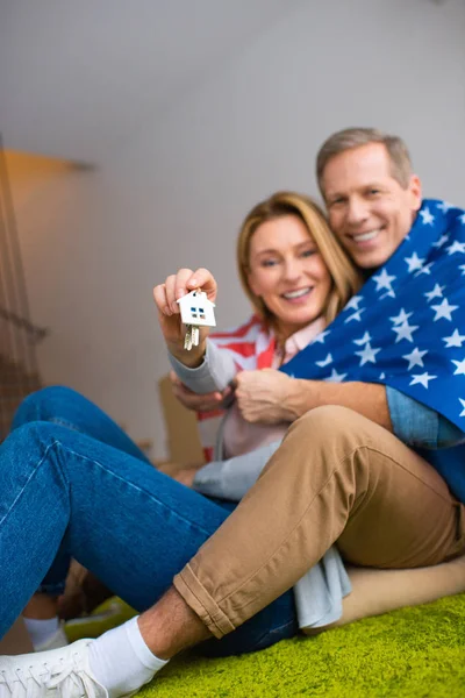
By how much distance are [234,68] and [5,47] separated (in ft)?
3.73

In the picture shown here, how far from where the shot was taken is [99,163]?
15.9 feet

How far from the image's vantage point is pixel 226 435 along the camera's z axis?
1489 millimetres

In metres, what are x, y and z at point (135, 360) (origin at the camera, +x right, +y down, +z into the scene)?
(-0.63, 0.07, 4.59)

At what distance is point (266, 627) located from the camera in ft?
3.32

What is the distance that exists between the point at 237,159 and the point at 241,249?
2.11 metres

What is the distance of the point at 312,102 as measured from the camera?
122 inches

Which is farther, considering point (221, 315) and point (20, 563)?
point (221, 315)

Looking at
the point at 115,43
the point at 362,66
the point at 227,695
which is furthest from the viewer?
the point at 115,43

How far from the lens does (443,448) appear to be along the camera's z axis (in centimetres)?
113

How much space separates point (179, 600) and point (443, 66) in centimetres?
209

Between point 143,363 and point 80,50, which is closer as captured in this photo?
point 80,50

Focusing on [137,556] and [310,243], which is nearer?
[137,556]

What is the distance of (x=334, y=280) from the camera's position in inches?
59.9

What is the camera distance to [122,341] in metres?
4.71

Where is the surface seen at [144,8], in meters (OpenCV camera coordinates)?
(-0.39, -1.53, 3.15)

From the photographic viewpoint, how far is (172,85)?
396cm

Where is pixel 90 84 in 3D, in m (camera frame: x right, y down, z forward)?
(-0.76, -1.42, 3.76)

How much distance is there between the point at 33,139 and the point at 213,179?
134 centimetres

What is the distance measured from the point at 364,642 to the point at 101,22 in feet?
9.87

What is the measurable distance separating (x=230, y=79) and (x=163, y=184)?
31.7 inches

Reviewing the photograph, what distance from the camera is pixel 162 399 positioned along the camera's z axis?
3.01m

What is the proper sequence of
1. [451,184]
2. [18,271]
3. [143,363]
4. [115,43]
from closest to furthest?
[451,184]
[115,43]
[143,363]
[18,271]
